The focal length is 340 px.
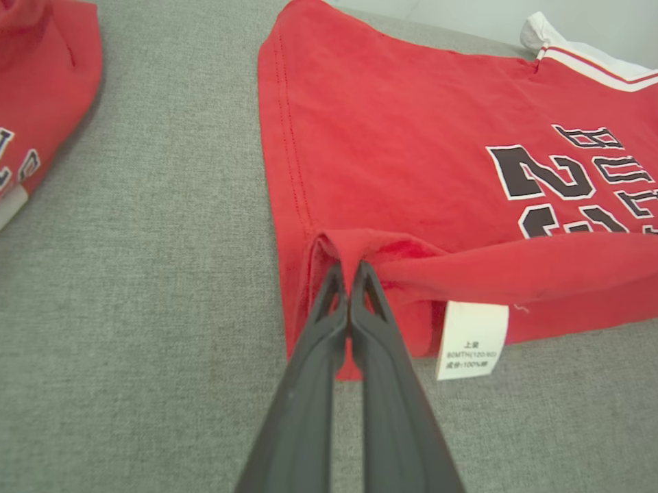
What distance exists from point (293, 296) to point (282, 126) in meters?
0.096

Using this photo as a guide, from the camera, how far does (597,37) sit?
49.8 cm

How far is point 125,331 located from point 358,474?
10.5 cm

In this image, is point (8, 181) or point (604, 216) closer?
point (8, 181)

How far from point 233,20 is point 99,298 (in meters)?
0.203

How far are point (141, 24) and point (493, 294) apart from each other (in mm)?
257

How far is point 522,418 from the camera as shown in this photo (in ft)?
0.483

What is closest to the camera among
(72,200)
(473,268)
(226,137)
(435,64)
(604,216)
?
(473,268)

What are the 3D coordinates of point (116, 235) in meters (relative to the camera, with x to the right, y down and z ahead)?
(-0.091, -0.005, 0.145)

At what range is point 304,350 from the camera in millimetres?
70

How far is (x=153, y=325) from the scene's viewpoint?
0.134m

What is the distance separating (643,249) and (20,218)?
0.880 ft

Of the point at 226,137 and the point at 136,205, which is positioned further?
the point at 226,137

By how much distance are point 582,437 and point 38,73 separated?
304 millimetres

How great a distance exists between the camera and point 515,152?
212mm

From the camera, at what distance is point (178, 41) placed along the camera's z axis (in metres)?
0.205

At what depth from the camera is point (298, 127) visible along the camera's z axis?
18.3 cm

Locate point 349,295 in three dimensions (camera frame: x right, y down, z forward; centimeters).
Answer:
(0.5, 1.3, 8.7)

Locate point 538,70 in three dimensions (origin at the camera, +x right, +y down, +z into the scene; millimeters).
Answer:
(182, -154, 274)

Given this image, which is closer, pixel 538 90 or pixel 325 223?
pixel 325 223

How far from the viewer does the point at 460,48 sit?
10.88 inches

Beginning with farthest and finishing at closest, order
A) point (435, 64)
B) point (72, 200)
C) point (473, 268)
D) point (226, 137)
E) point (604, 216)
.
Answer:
point (435, 64) > point (604, 216) > point (226, 137) > point (72, 200) > point (473, 268)

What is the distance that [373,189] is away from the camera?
0.574 ft
